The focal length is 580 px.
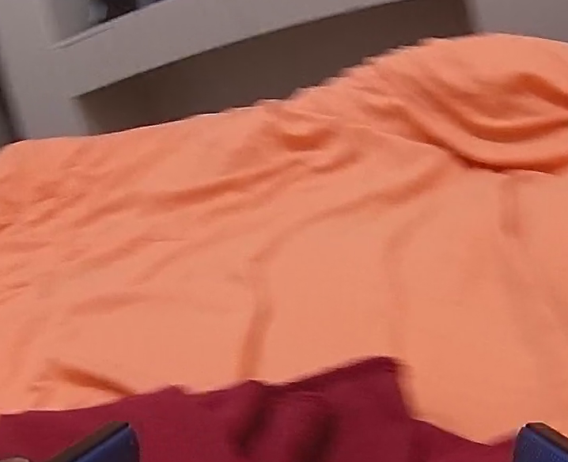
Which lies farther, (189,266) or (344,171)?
(344,171)

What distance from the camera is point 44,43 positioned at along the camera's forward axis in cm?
188.9

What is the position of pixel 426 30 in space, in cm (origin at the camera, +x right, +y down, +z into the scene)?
(43.4, -63.7, 173.3)

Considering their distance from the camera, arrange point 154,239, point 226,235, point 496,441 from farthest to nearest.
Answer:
point 154,239 → point 226,235 → point 496,441

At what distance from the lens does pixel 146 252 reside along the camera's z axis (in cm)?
74.9

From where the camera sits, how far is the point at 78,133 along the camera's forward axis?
198.6 cm

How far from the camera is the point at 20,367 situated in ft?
1.812

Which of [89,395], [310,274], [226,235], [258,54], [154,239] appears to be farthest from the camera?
[258,54]

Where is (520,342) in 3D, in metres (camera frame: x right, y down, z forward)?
(0.156, 0.072, 0.359)

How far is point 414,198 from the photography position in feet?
2.260

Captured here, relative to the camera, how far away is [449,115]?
2.569ft

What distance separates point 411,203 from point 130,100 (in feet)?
5.402

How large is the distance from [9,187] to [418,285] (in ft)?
3.586

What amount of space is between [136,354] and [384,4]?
1538 millimetres

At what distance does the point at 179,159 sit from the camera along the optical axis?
104.6 centimetres

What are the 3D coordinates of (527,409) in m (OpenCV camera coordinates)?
(0.138, 0.100, 0.303)

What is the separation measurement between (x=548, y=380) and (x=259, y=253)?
35.7 centimetres

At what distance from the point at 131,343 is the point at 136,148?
2.567 ft

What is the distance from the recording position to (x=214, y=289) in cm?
57.3

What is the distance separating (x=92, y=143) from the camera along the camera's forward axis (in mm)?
1346

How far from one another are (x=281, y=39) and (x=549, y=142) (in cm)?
132.5

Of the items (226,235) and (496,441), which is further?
(226,235)

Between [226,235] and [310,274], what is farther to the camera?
[226,235]
